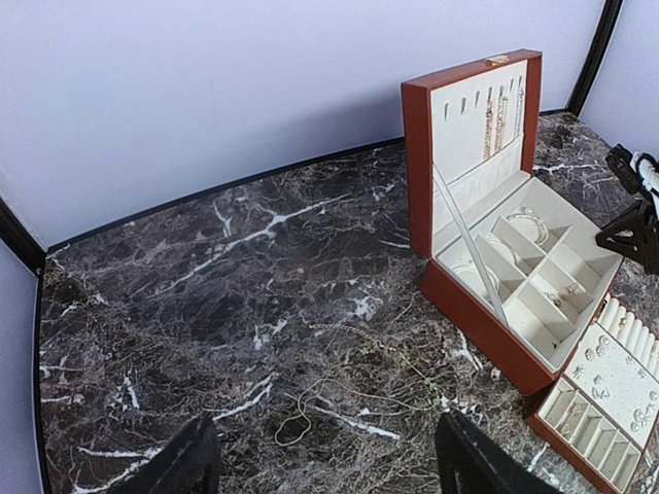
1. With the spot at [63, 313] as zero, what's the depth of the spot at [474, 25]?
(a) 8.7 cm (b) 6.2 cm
(a) 8.7 cm
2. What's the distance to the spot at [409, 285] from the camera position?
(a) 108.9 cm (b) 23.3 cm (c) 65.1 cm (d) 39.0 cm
(d) 39.0 cm
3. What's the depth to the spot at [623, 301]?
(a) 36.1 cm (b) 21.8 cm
(a) 36.1 cm
